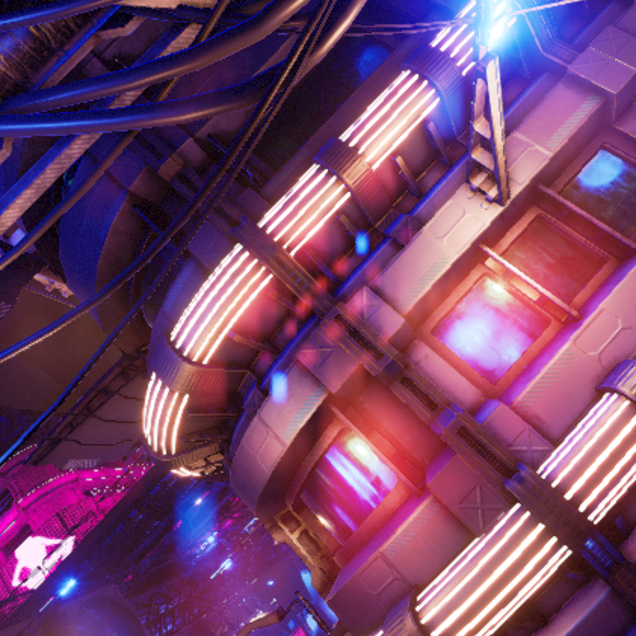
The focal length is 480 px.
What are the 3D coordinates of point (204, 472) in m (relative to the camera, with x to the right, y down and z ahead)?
(-2.33, 3.15, 10.11)

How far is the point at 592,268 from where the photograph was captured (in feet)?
21.7

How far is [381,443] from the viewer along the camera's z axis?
21.1 ft

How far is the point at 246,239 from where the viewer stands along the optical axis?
656 centimetres

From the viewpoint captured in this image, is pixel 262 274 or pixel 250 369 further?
pixel 250 369

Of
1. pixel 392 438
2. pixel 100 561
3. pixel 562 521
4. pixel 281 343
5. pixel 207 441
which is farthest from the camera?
pixel 100 561

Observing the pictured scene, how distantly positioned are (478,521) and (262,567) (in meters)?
47.3

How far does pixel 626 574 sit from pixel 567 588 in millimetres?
722

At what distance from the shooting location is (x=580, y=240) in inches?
262

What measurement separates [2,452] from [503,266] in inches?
2730

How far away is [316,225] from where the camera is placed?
664cm

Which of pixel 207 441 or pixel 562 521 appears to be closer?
pixel 562 521

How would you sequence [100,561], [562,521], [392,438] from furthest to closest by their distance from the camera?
[100,561]
[392,438]
[562,521]

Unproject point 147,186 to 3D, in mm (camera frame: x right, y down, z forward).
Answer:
(-2774, -2155, 7859)

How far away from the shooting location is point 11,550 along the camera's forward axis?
50.4 m

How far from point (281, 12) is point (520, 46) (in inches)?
167

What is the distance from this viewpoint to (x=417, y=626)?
5.30 metres

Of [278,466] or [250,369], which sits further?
[250,369]

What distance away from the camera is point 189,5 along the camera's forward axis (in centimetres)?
520

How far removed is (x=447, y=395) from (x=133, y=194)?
5.85 meters

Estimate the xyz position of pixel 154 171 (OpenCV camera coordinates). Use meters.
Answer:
(-2.63, -2.38, 7.78)

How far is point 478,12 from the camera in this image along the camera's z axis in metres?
4.05

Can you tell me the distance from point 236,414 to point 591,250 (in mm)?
5777
